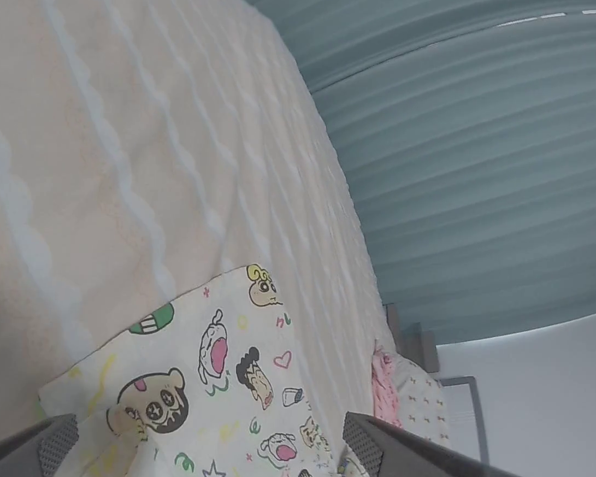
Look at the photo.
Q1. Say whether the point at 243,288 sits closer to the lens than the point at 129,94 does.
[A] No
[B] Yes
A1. A

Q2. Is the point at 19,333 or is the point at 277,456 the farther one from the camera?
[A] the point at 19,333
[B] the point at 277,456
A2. B

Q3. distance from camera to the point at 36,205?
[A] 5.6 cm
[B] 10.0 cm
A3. B

